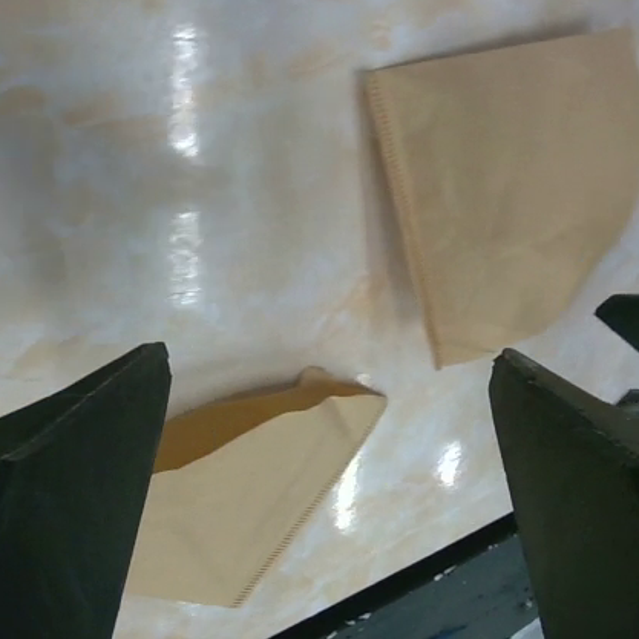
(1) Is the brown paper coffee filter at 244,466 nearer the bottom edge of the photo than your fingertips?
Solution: Yes.
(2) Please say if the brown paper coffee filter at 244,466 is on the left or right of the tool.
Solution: Left.
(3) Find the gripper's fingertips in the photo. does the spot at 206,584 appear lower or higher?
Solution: Lower.
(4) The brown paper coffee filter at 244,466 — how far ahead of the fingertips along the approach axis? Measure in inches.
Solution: 0.3 inches.
